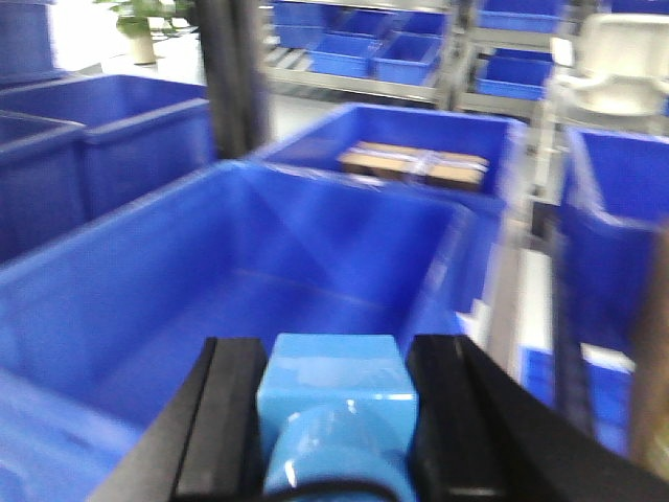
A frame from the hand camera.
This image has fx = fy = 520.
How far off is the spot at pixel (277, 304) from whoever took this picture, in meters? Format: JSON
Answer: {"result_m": 0.672}
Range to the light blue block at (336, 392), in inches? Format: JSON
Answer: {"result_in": 3.6}
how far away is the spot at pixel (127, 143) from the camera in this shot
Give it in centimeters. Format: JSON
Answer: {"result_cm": 80.0}
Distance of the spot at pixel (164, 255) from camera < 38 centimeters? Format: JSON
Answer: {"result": false}
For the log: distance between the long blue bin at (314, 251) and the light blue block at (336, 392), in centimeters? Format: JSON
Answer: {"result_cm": 59.1}
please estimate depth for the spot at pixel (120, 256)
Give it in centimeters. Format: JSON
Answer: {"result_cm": 50.3}
